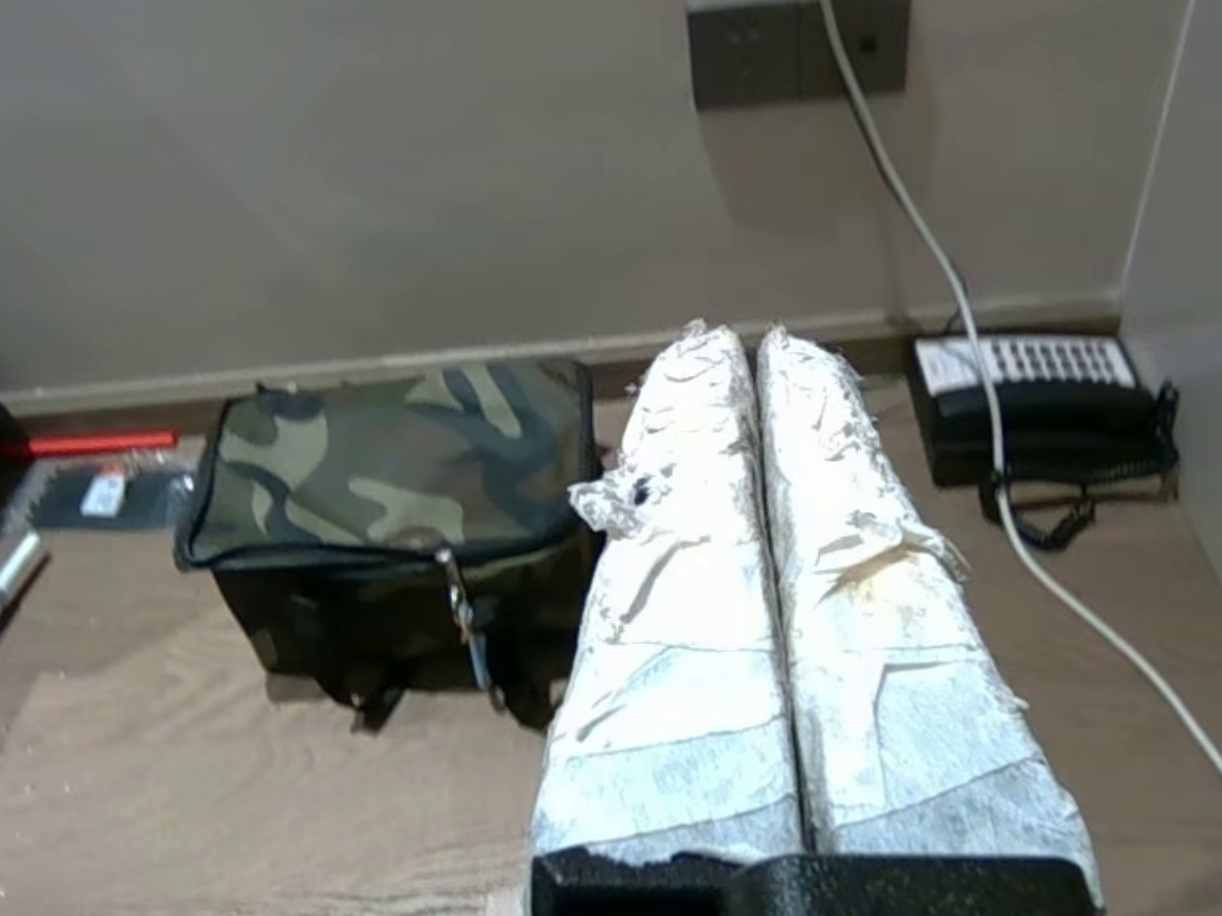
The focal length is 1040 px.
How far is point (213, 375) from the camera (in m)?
1.063
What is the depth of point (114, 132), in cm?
86.8
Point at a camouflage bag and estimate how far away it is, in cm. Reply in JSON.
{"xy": [381, 529], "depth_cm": 77.0}
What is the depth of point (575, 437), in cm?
81.5
